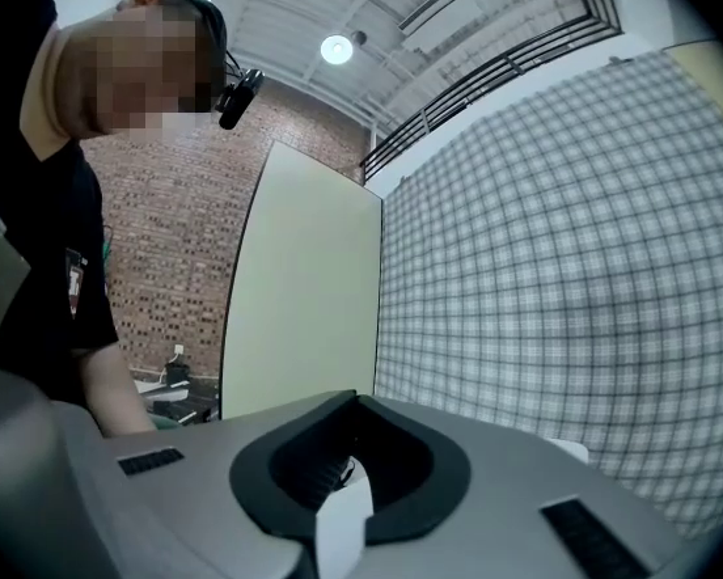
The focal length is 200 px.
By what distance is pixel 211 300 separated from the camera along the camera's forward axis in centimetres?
176.1

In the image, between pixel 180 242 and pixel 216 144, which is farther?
pixel 216 144

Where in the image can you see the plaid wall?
(570,252)

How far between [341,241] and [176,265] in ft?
6.055

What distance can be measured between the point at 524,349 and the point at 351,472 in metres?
0.960

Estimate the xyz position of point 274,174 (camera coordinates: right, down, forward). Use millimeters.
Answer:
(-458, -608, 916)

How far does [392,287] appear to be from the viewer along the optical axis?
1.165 meters

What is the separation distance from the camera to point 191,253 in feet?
5.558

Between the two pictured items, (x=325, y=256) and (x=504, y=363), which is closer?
(x=504, y=363)

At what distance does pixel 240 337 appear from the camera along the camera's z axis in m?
0.734

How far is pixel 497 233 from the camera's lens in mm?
650

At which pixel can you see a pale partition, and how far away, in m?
(301, 291), 0.943 m

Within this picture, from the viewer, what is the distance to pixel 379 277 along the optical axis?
1.290 meters

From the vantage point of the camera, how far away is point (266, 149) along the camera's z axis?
2352 mm

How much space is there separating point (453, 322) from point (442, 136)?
215.7 centimetres

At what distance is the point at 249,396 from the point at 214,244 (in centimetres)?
185.9

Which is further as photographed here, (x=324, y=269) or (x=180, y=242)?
(x=180, y=242)

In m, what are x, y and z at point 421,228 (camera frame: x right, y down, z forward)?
(0.323, -0.332, 1.030)

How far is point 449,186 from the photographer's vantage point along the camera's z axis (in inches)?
34.73
